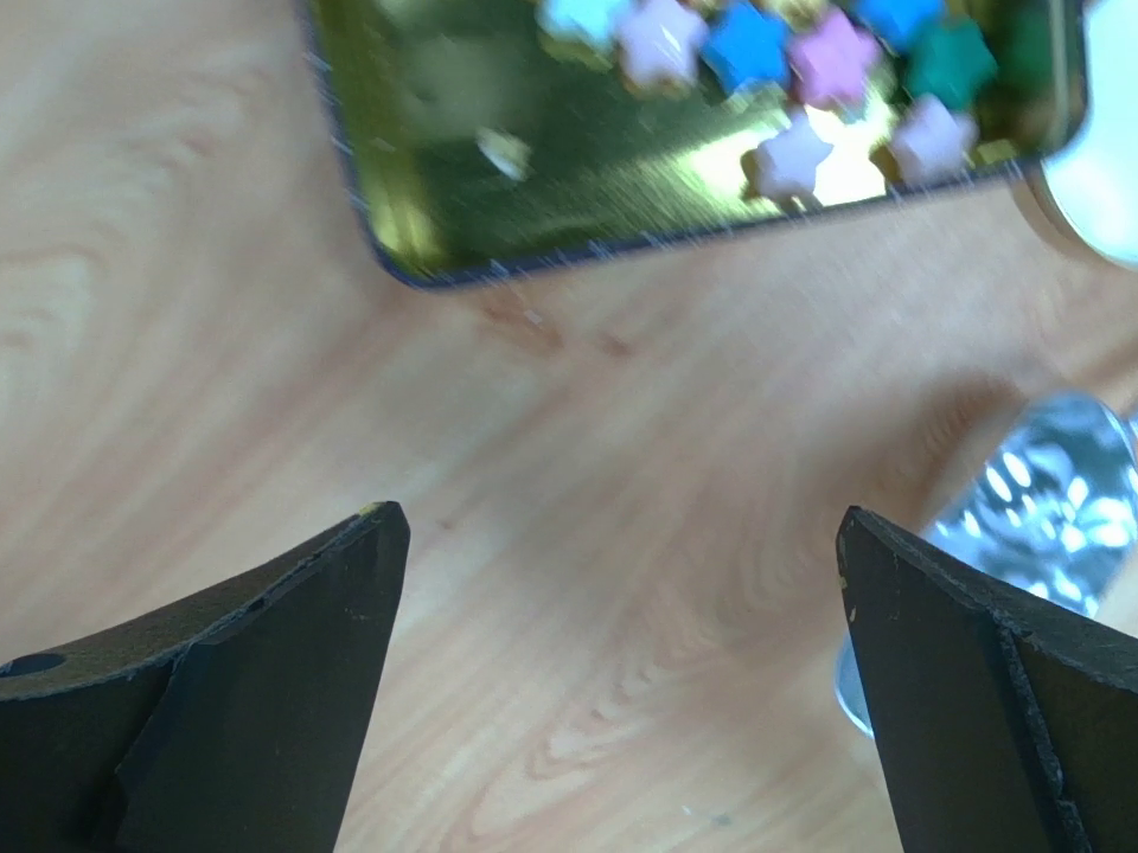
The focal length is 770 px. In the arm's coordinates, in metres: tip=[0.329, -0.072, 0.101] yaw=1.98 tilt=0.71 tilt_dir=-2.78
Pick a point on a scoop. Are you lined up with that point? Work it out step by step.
Scoop: at (1039, 523)
Where the gripper would land if lowered vertically: (613, 446)
Gap right in the picture ≈ 0.112 m
Gap up in the picture ≈ -0.014 m
Picture right, in the arm's axes = (cos(yaw), sin(yaw)) = (cos(1.98), sin(1.98)) = (-0.398, 0.917)
Picture up, in the arm's axes = (-sin(yaw), cos(yaw)) = (-0.917, -0.398)
Move = gap right × picture right + gap up × picture up = 0.112 × (-0.398, 0.917) + (-0.014) × (-0.917, -0.398) = (-0.032, 0.108) m
New position = tip + move = (0.329, -0.072) + (-0.032, 0.108) = (0.297, 0.036) m
Distance to move = √((-0.032)² + 0.108²) = 0.113 m
Lined up (within 0.02 m)? 0.113 ≥ 0.02, so no
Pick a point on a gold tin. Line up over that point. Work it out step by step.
Gold tin: at (443, 78)
Where the gripper would land if lowered vertically: (613, 446)
Gap right in the picture ≈ -0.047 m
Gap up in the picture ≈ 0.104 m
Picture right, in the arm's axes = (cos(yaw), sin(yaw)) = (cos(1.98), sin(1.98)) = (-0.398, 0.917)
Picture up, in the arm's axes = (-sin(yaw), cos(yaw)) = (-0.917, -0.398)
Move = gap right × picture right + gap up × picture up = -0.047 × (-0.398, 0.917) + 0.104 × (-0.917, -0.398) = (-0.077, -0.084) m
New position = tip + move = (0.329, -0.072) + (-0.077, -0.084) = (0.252, -0.156) m
Distance to move = √((-0.077)² + (-0.084)²) = 0.114 m
Lined up before the move (within 0.02 m)? 0.114 ≥ 0.02, so no
